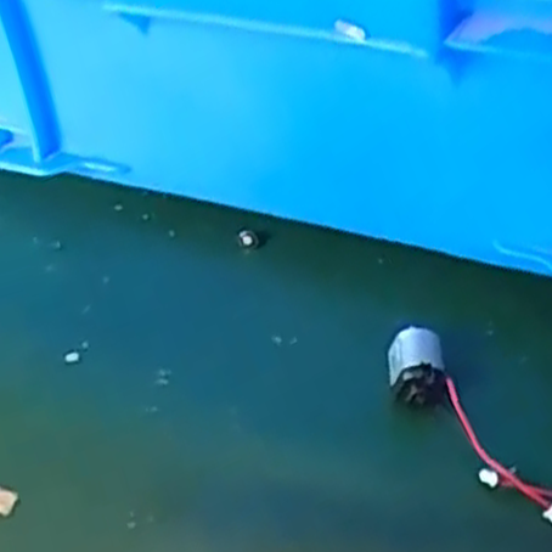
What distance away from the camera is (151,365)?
0.357 meters

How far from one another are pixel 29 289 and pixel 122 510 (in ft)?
0.349

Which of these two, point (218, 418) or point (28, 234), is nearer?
point (218, 418)

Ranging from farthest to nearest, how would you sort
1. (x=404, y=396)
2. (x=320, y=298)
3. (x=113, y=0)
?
(x=320, y=298) → (x=404, y=396) → (x=113, y=0)

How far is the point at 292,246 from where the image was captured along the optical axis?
1.246 ft

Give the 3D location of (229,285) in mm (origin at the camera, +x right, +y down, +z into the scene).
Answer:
(-18, 4, 377)

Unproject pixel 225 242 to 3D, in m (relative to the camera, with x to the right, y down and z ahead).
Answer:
(-0.020, -0.013, 0.386)

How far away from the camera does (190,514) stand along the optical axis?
1.061ft

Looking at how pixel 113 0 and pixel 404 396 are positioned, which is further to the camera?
pixel 404 396

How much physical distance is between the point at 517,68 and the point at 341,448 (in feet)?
0.454

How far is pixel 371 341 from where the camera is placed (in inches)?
13.92

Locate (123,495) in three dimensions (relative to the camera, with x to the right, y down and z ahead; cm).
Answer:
(-5.2, 7.4, 32.9)

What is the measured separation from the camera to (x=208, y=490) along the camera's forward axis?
32.9 centimetres

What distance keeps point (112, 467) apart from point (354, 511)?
0.084 m

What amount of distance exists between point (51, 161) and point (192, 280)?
0.251ft

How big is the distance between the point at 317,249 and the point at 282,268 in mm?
16

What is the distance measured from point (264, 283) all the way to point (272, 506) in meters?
0.090

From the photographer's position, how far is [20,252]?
0.399m

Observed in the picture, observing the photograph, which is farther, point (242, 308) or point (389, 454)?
point (242, 308)

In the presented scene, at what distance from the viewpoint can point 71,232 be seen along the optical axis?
0.401 m

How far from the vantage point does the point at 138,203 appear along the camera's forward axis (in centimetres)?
40.1

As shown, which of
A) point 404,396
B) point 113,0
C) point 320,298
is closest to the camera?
point 113,0

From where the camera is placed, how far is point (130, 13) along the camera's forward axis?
1.020ft
